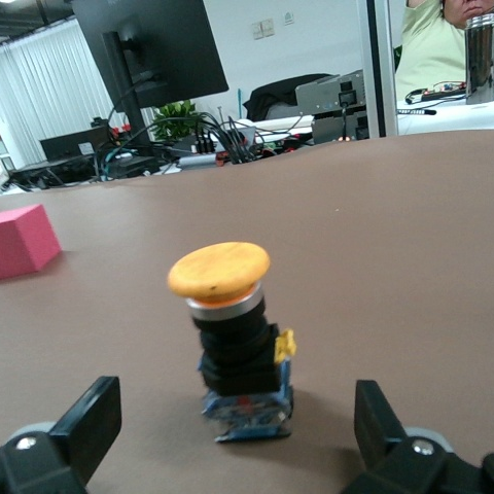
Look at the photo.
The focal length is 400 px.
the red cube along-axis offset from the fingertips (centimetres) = 24
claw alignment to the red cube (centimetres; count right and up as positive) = [-24, 5]
